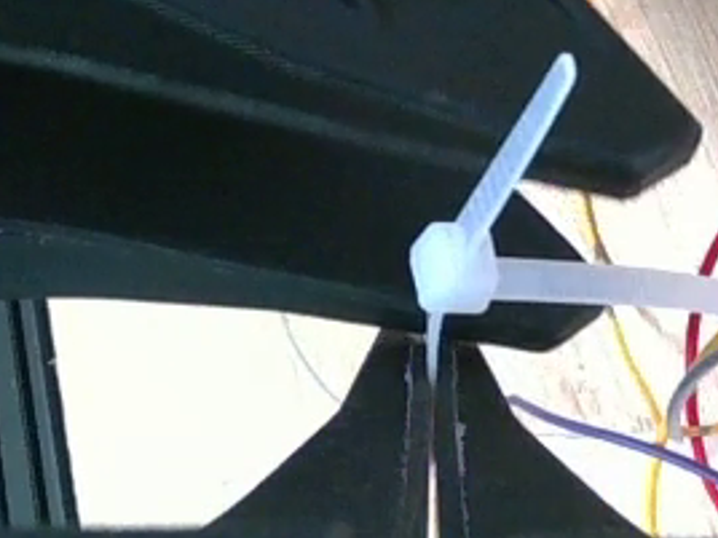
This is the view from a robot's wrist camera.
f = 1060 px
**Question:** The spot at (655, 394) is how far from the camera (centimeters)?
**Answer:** 19.6 cm

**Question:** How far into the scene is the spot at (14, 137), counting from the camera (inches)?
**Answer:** 5.6 in

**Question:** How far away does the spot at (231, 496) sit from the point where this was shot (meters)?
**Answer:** 0.293 m

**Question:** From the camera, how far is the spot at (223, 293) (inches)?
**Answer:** 5.5 in

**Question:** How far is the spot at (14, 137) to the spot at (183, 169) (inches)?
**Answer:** 0.9 in

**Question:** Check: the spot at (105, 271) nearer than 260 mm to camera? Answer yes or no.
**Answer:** Yes

